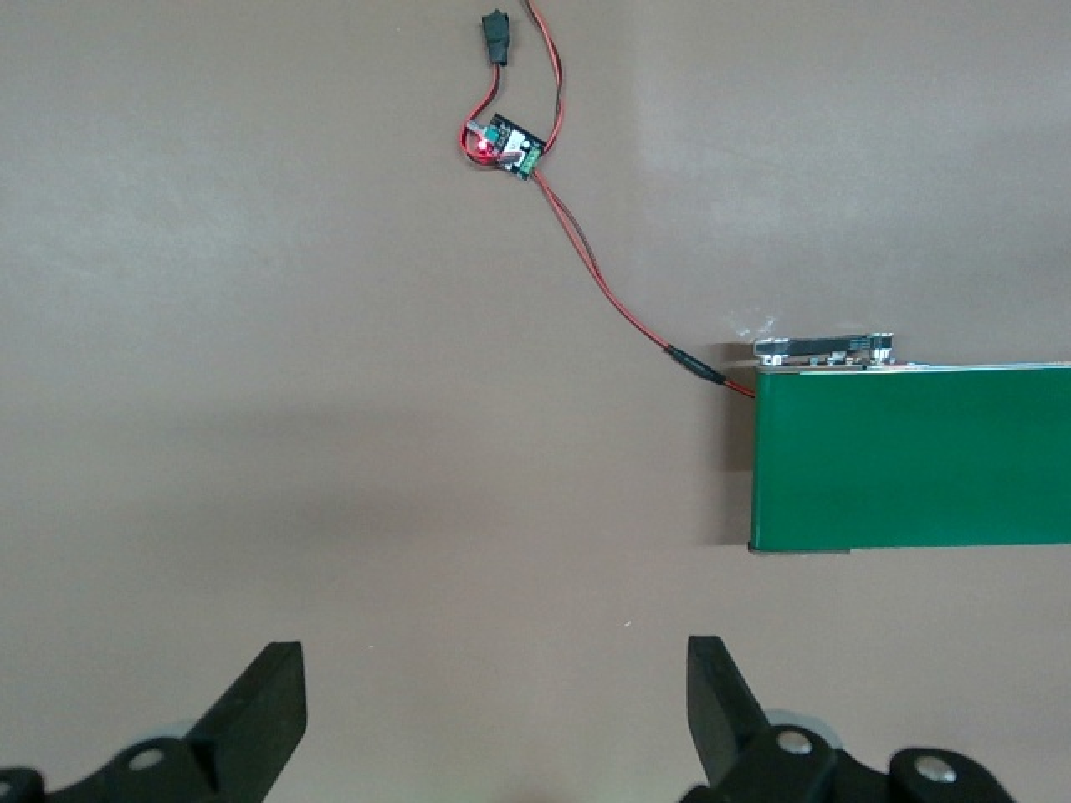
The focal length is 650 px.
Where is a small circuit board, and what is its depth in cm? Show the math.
Position in the image: (514, 149)
Endpoints: (479, 129), (537, 162)
Size in pixels = sqrt((537 - 479)^2 + (162 - 129)^2) = 67 px
Real size: about 5.5 cm
Depth = focal length * real size / size in pixels = 650 * 5.5 / 67 = 53.4 cm
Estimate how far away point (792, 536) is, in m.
0.532
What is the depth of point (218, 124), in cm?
54.3
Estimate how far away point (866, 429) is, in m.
0.516
